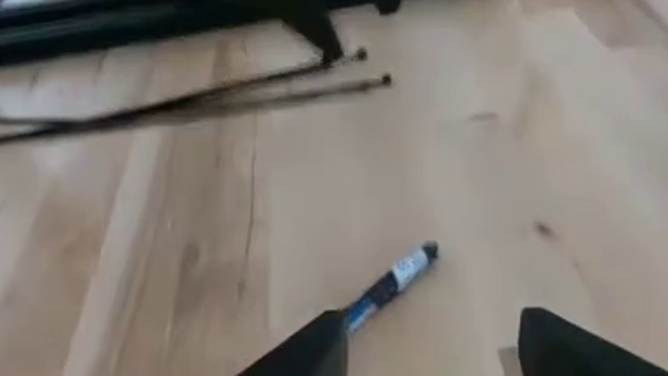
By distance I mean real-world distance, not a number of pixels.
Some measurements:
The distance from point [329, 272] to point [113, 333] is 3.8 inches.
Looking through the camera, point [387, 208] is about 11.0 inches away.
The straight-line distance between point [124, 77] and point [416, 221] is 10.5 inches.
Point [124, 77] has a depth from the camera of 16.9 inches.
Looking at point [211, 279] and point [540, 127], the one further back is point [540, 127].
